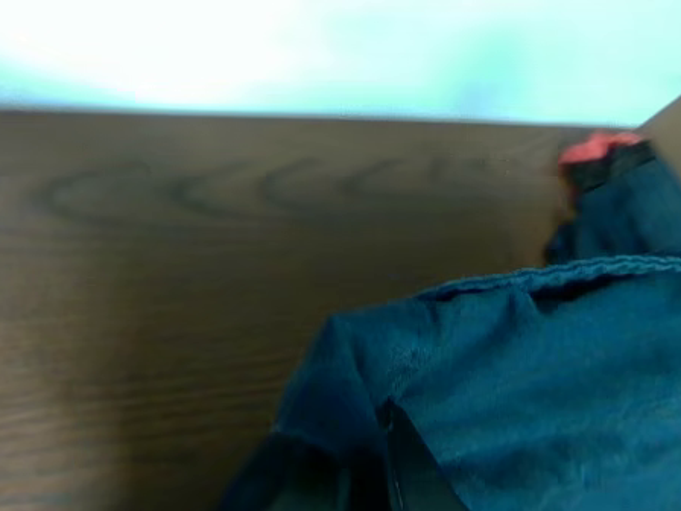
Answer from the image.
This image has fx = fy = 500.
pixel (119, 78) range from camera = 48.6 centimetres.
depth at pixel (205, 17) = 45.2 centimetres.
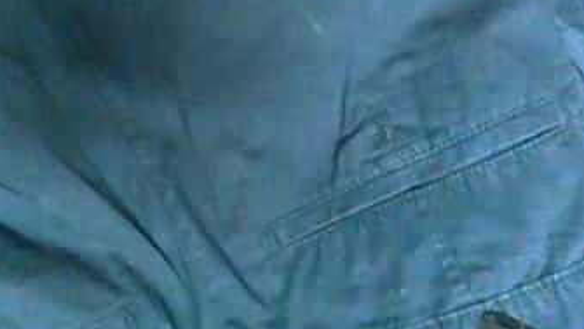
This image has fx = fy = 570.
pixel (452, 300) range from camera = 29.1 centimetres.
depth at pixel (65, 25) = 28.2 centimetres.
